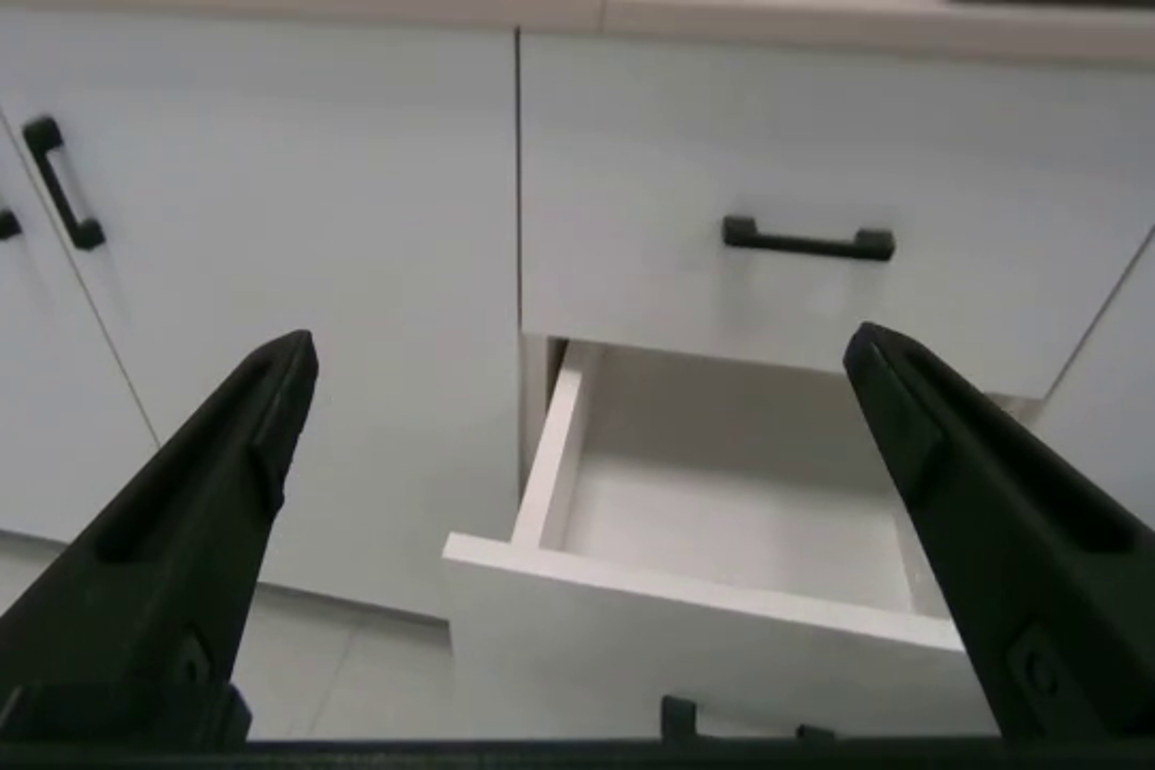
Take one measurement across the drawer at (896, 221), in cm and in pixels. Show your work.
Actual size ≈ 37.0 cm
Endpoints: (523, 199), (1145, 237)
Apparent size = √((1145 − 523)² + (237 − 199)²) = 623 px
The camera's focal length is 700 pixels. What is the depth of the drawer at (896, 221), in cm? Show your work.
Depth = focal length × actual size ÷ apparent size = 700 × 37.0 ÷ 623 = 41.6 cm
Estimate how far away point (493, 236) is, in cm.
48.4
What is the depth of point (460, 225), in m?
0.483
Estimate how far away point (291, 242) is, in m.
0.519
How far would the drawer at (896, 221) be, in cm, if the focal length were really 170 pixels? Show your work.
Depth = focal length × actual size ÷ apparent size = 170 × 37.0 ÷ 623 = 10.1 cm
